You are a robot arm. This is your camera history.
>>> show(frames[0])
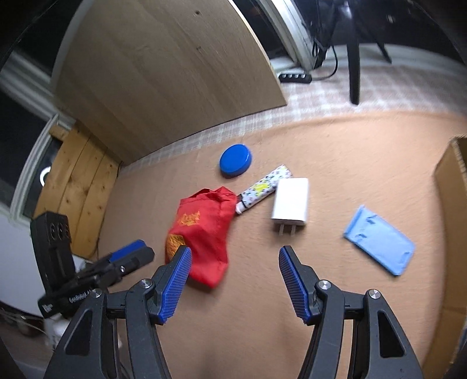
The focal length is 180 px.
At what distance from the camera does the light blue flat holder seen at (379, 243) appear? The light blue flat holder seen at (379, 243) sits about 12.6 centimetres away.
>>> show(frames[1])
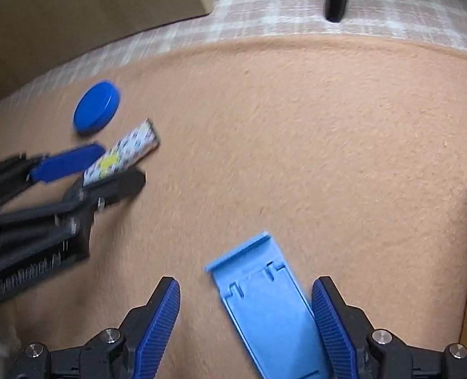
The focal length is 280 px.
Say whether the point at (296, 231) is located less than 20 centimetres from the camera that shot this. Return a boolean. True
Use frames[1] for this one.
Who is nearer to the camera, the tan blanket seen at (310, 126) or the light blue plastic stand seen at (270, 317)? The light blue plastic stand is closest.
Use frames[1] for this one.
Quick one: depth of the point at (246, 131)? Estimated at 15.7 centimetres.
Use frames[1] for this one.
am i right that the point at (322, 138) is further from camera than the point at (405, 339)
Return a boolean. True
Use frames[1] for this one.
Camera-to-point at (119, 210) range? 17.4 centimetres.
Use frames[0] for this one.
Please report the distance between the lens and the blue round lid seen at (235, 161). 25.2 centimetres, roughly.
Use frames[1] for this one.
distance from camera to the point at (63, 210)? About 11.3 centimetres.
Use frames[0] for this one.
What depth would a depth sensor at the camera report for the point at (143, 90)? It's about 28.1 centimetres away.
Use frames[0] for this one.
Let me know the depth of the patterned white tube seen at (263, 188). Its depth is about 21.3 centimetres.
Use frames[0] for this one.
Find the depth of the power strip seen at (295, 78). It's roughly 26.3 centimetres from the lens.
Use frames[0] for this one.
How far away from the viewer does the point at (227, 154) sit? Somewhere near 26.5 centimetres.
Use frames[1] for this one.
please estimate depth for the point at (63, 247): Close to 10.0 centimetres.
